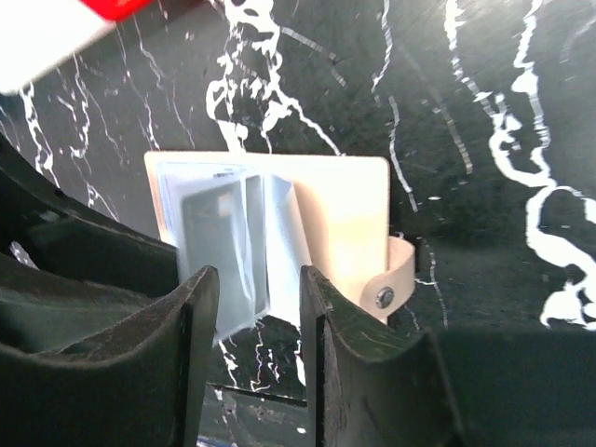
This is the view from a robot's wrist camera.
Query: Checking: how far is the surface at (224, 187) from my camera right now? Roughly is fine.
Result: 19 centimeters
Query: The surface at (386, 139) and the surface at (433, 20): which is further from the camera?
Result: The surface at (386, 139)
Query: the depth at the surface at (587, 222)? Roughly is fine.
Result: 17 centimeters
